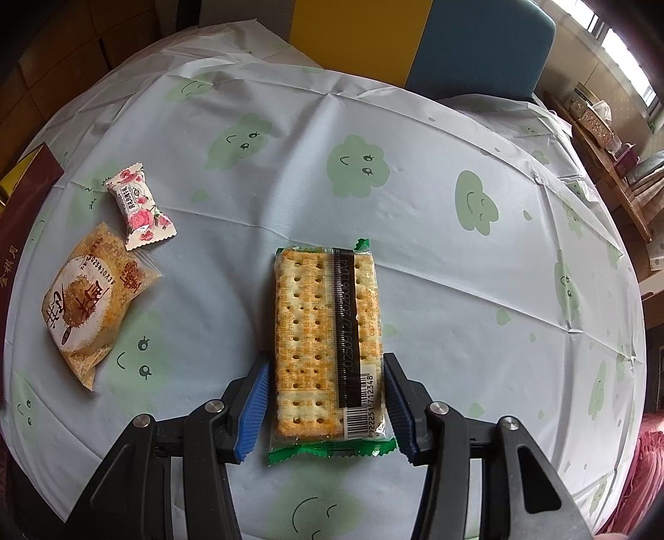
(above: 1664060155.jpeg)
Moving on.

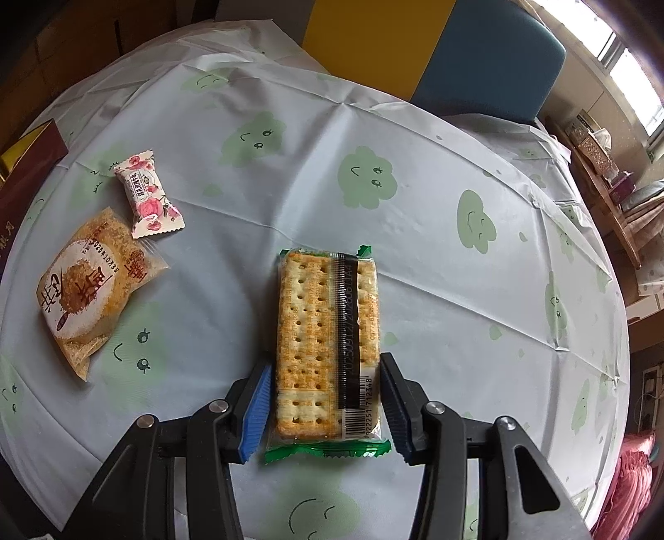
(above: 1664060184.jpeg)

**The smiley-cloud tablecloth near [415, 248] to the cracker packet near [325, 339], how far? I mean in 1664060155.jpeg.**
Around 84 mm.

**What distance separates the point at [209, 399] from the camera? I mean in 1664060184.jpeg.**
106 mm from the camera.

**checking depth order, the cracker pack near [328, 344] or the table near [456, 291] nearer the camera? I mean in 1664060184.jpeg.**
That would be the cracker pack.

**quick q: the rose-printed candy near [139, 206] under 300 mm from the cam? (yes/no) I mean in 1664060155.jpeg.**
yes

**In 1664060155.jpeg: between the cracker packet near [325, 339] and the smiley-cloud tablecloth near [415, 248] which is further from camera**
It would be the smiley-cloud tablecloth.

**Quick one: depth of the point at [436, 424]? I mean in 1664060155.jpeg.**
About 67 mm.

